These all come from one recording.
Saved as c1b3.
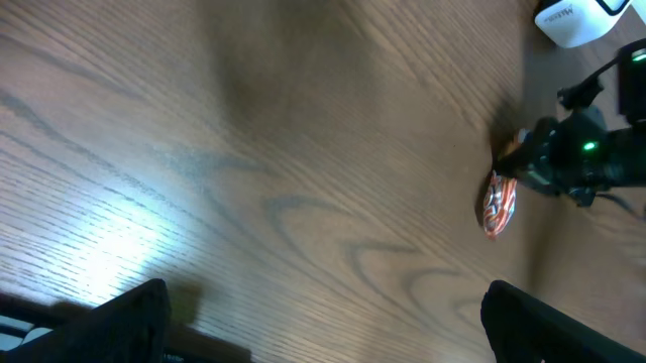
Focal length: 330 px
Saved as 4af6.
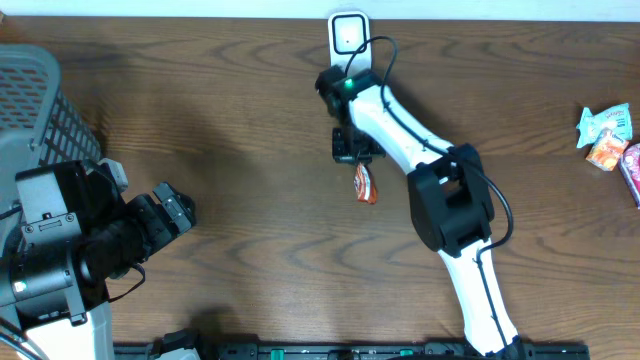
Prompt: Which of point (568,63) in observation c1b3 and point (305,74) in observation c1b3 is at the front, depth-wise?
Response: point (305,74) in observation c1b3

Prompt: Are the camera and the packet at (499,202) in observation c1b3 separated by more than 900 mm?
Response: no

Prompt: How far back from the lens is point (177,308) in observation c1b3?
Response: ~329 mm

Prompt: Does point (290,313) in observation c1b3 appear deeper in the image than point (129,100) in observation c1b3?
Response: yes

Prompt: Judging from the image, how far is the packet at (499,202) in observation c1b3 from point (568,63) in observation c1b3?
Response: ~254 mm

